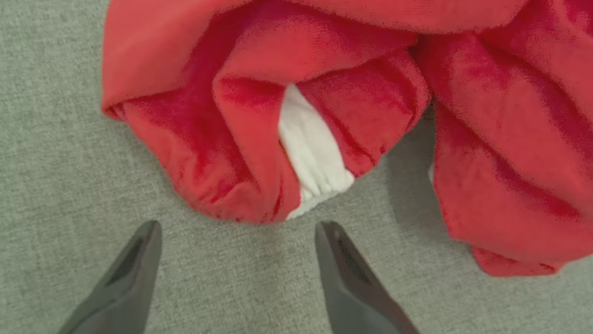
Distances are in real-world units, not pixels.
### Judging from the image, how far is point (169, 102) from point (155, 96)?
My estimate is 4 millimeters.

### Camera-to-point (580, 102) range?
Roughly 111 millimeters.

### Tell which is farther away: point (279, 275) or point (169, 102).
The farther one is point (279, 275).

### Point (398, 30) and point (279, 275): distance?
Best guess: 80 millimeters.

